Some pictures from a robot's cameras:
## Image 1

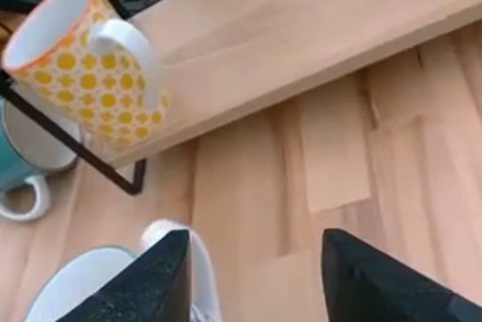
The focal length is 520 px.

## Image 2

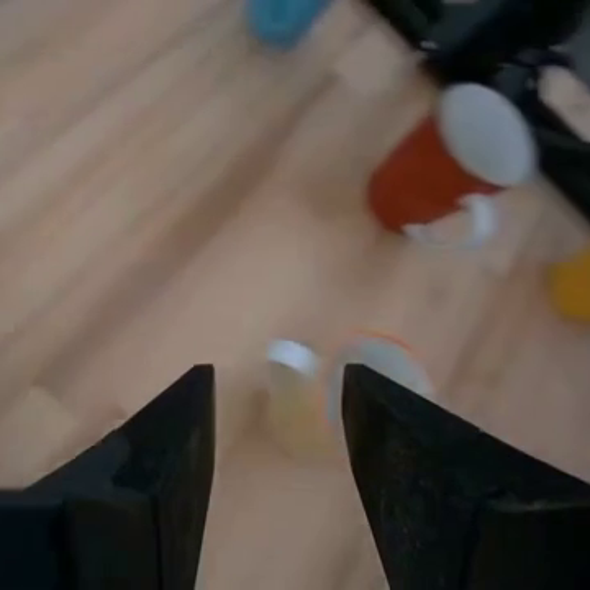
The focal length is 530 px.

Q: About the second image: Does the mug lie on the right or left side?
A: right
